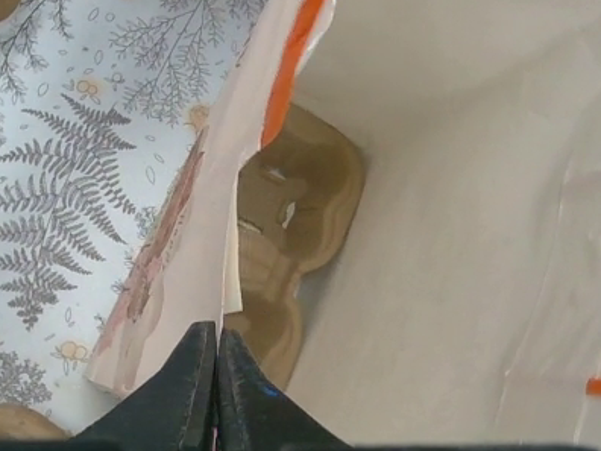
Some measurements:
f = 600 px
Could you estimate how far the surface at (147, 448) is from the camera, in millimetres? The range from the camera to the surface at (147, 448) is 70 millimetres.
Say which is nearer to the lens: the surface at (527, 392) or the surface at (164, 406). Between the surface at (527, 392) and the surface at (164, 406), the lens is nearest to the surface at (164, 406).
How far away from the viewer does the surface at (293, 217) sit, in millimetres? In camera coordinates, the surface at (293, 217) has a depth of 408 millimetres.
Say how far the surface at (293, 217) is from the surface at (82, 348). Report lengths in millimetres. As the crow flies, the surface at (293, 217) to the surface at (82, 348) is 164 millimetres.
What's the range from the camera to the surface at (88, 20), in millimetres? The scene depth at the surface at (88, 20) is 410 millimetres.
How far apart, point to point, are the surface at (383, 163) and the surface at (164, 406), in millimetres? The straight-line distance between the surface at (383, 163) and the surface at (164, 406) is 317 millimetres.
